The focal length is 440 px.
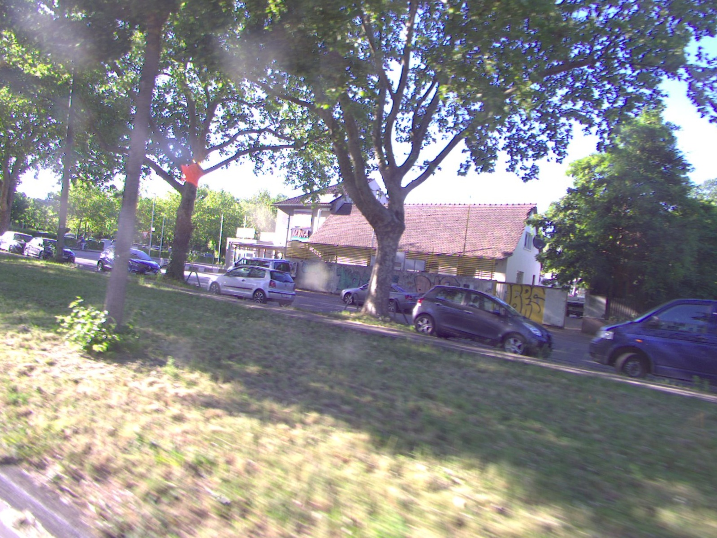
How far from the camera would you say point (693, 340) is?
8749 mm

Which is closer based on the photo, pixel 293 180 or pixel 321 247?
pixel 293 180

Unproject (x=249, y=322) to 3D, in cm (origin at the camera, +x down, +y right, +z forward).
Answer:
(113, -241, 980)

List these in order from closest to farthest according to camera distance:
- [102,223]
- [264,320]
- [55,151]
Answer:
[264,320]
[55,151]
[102,223]

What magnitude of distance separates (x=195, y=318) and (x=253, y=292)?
770cm

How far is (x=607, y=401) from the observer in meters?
5.66

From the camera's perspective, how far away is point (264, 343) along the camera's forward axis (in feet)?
24.8

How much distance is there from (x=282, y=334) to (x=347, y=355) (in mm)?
1960

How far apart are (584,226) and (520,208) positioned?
5.55m

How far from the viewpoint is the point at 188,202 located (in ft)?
67.3

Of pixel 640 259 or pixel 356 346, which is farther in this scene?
pixel 640 259

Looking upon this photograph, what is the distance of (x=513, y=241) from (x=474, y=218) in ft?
12.8

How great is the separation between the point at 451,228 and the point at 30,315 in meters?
24.6

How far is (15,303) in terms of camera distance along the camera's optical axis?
28.6 ft

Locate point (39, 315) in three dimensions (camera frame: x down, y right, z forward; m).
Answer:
(0.77, -5.44, 7.64)

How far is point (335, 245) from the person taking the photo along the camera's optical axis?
32396 millimetres

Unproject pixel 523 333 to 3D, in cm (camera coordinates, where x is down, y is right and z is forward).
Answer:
(152, 402, 1066)

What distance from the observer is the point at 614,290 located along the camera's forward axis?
20.6 m

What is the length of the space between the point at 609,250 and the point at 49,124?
109ft

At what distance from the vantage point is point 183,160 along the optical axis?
957 inches

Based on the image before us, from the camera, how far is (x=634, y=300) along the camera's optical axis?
18396mm

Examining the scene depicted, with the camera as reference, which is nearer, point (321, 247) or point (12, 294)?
point (12, 294)

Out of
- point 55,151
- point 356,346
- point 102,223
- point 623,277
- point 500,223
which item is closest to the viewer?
point 356,346
